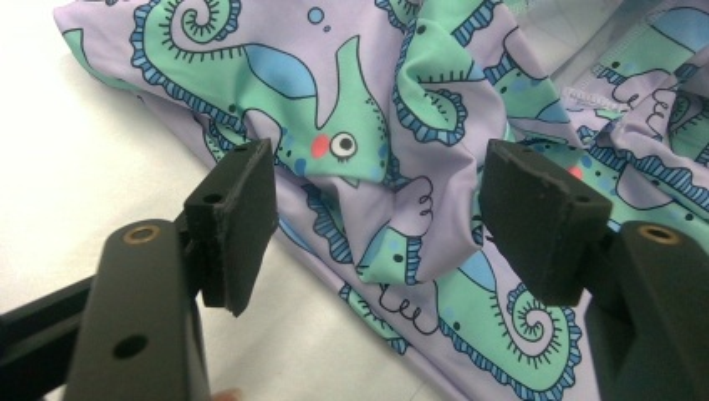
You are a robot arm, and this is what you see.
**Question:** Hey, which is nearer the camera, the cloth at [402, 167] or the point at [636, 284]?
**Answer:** point at [636, 284]

